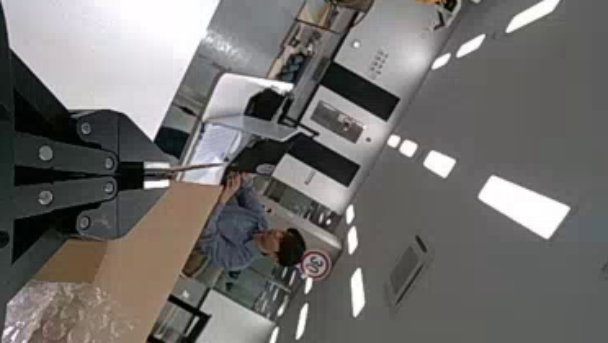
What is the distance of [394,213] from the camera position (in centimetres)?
599.1

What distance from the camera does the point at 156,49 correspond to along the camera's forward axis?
0.44 m

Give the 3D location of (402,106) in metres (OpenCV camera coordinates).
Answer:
(2.813, -1.834, 10.007)

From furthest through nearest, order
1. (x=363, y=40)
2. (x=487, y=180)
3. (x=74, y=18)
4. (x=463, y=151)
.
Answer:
(x=363, y=40) → (x=463, y=151) → (x=487, y=180) → (x=74, y=18)

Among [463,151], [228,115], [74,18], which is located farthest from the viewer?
[463,151]

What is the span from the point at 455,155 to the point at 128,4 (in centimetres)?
502.3

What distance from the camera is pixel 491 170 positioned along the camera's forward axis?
3.64 m

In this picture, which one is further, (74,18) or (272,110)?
(272,110)

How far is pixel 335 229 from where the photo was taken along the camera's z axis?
35.713 ft

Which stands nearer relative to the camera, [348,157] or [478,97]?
[478,97]

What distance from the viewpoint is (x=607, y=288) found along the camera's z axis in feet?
5.88

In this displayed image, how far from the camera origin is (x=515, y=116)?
3767 mm

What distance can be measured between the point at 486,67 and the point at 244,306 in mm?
9690

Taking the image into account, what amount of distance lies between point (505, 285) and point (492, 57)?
4195 millimetres

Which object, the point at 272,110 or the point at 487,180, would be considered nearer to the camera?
the point at 272,110

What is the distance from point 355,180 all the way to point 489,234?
7.47m

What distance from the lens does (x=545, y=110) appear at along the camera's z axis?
10.751 feet

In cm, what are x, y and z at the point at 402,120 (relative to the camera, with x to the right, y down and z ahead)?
(277.4, -144.2, 986.8)

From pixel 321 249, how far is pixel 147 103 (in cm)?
808.2

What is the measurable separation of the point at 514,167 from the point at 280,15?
2.79 meters

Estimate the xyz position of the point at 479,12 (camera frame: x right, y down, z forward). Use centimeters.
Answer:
(389.6, -353.7, 773.7)

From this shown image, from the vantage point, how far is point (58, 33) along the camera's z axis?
11.89 inches

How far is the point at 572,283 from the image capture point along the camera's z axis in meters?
2.00
